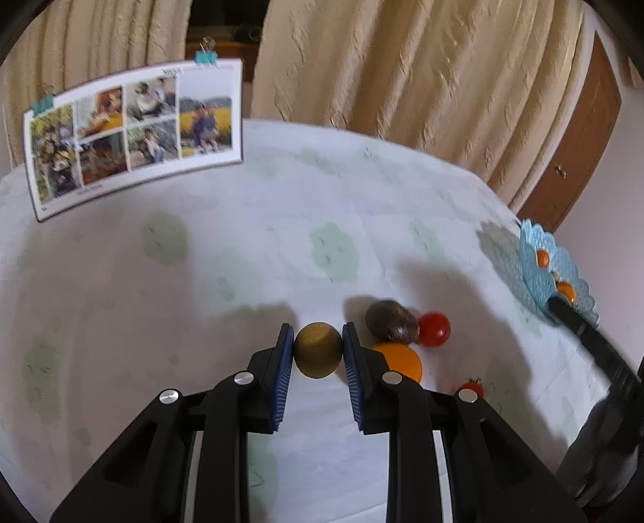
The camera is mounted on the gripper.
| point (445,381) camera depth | 15.8 cm. |
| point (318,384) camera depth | 14.0 cm. |
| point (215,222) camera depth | 21.3 cm. |
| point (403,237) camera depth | 26.6 cm. |
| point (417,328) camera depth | 15.7 cm. |
